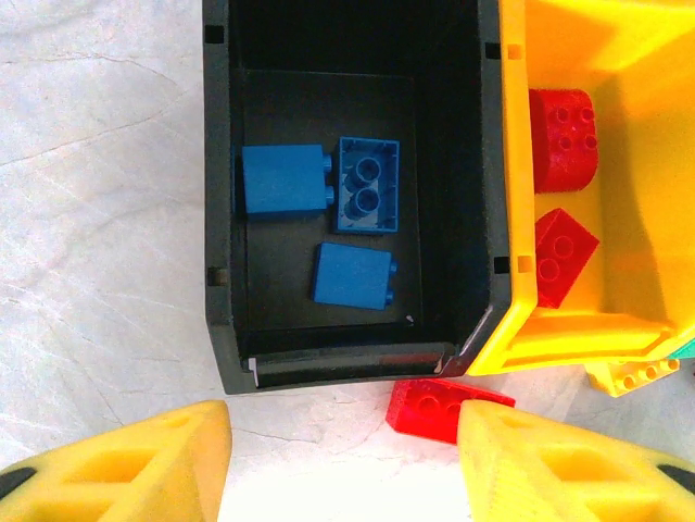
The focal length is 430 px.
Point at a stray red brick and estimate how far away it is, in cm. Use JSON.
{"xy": [444, 408], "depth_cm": 22.7}
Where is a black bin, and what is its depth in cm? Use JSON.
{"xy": [216, 216], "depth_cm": 15.5}
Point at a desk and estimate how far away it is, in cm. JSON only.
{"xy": [110, 164], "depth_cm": 22.2}
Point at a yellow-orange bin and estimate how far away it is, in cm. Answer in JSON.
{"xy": [516, 131], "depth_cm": 17.6}
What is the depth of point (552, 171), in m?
0.246
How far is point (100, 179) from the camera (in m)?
0.221
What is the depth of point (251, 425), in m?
0.231
